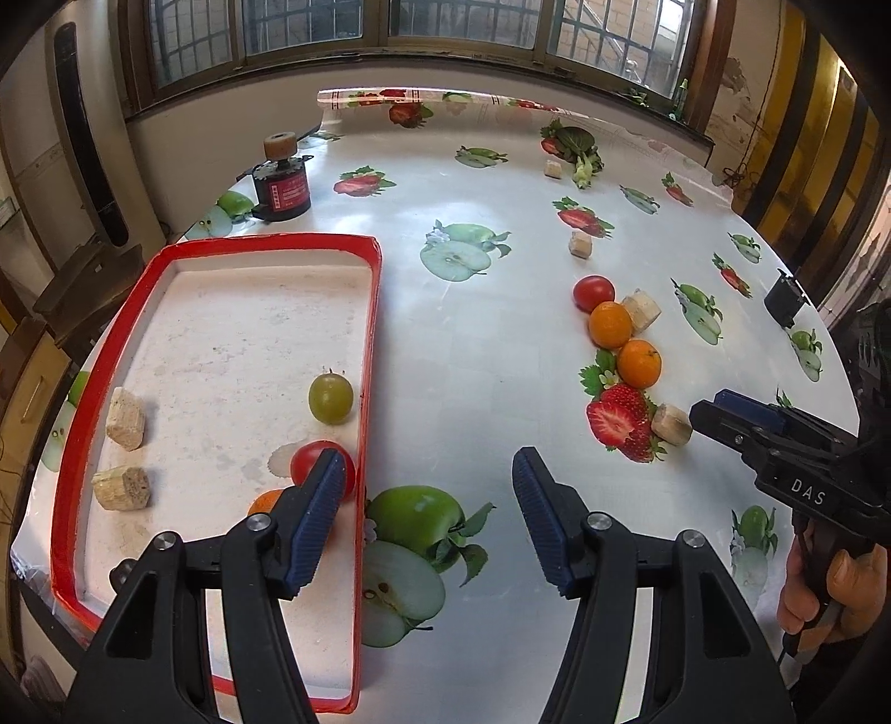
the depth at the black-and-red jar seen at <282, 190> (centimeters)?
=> 29.1 centimeters
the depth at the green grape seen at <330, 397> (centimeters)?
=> 17.9 centimeters
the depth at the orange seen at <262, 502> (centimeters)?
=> 13.6 centimeters
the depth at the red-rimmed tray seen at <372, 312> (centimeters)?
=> 20.8 centimeters
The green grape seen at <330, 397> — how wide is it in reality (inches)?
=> 1.0 inches
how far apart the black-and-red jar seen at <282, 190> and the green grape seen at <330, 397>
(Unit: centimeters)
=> 24.3 centimeters
